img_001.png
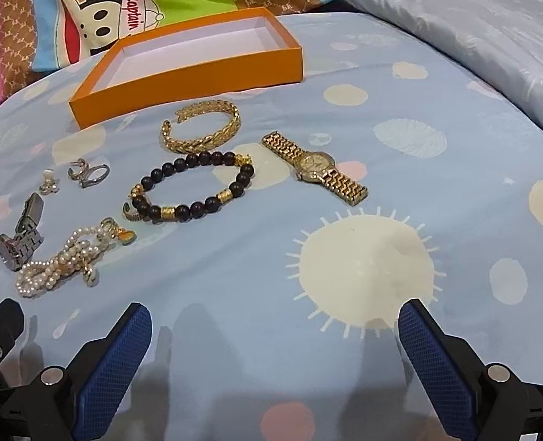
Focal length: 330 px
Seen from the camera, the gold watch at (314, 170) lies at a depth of 180 millimeters.
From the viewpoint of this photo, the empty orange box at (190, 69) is 241 millimeters away.
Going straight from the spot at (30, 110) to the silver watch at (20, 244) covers 290 millimeters.
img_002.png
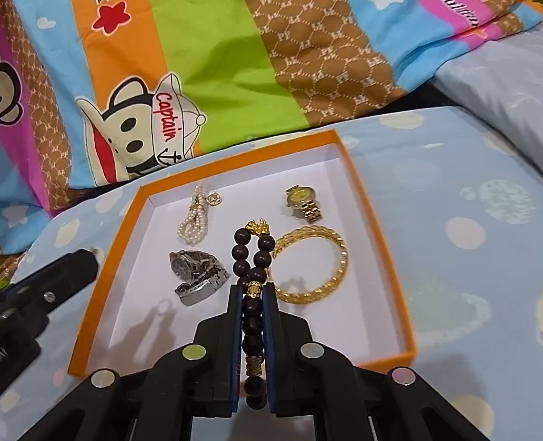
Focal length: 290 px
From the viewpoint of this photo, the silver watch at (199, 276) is 203 millimeters away.
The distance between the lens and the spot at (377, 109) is 346 millimeters.
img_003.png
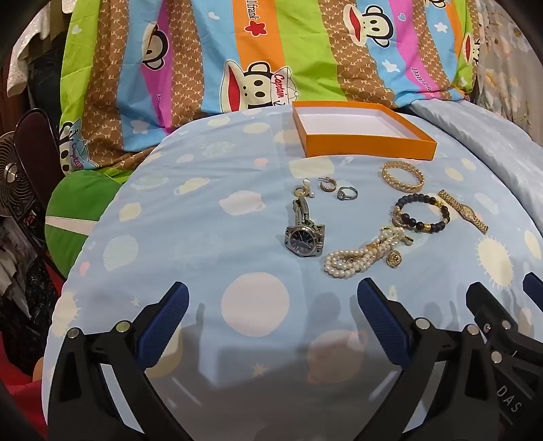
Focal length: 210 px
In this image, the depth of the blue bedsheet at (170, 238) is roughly 182 millimeters.
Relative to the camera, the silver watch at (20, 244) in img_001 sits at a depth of 160 millimeters.
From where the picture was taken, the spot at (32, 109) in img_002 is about 439 millimeters away.
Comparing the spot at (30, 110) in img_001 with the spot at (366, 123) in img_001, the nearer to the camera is the spot at (366, 123) in img_001.
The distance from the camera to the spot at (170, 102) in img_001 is 257 millimeters.
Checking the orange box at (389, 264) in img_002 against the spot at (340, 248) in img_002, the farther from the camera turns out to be the spot at (340, 248) in img_002.
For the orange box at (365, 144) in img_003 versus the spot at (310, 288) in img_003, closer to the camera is the spot at (310, 288) in img_003.
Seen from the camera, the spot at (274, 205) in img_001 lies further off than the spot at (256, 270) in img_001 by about 25 millimeters.
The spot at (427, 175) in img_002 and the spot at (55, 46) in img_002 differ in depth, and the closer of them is the spot at (427, 175) in img_002.
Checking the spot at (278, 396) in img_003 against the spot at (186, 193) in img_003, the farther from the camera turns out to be the spot at (186, 193) in img_003.
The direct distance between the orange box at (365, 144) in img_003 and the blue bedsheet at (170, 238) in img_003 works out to 250 millimeters.
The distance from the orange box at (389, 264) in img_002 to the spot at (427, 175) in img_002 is 113 millimeters.
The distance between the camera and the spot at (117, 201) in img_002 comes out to 345 millimeters.
